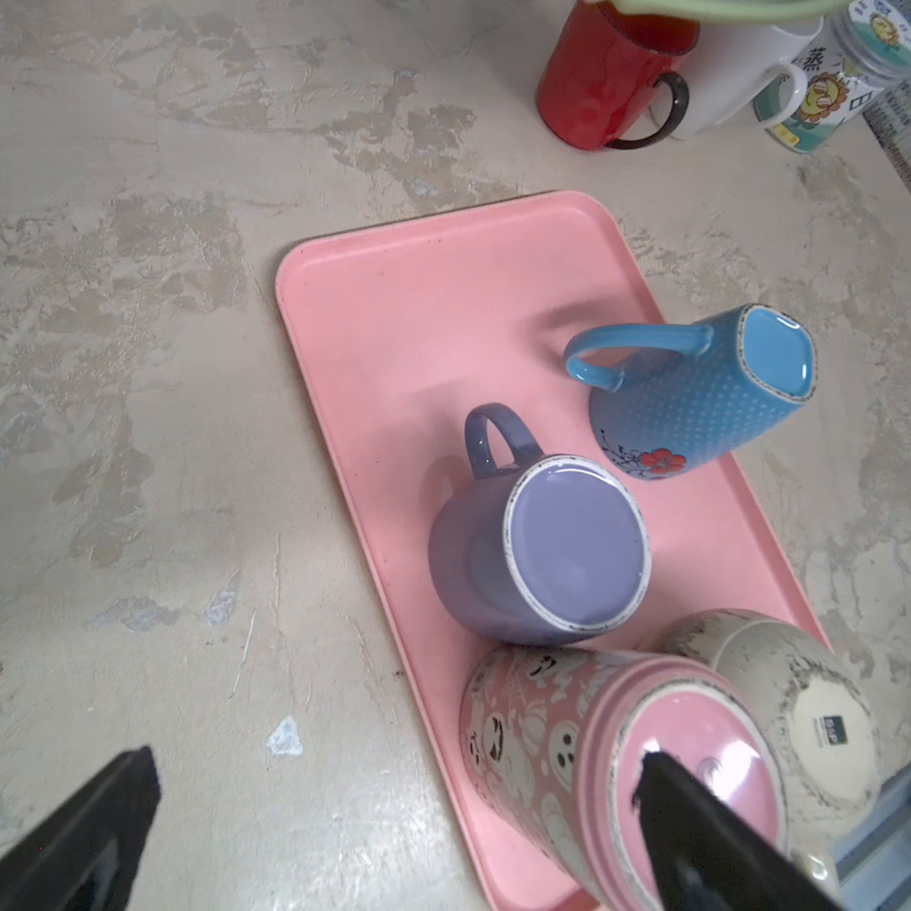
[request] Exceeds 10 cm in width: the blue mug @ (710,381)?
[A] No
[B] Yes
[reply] A
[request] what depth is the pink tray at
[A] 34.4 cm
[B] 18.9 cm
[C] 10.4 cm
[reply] A
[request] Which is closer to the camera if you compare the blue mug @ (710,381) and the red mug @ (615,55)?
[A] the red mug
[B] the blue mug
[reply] B
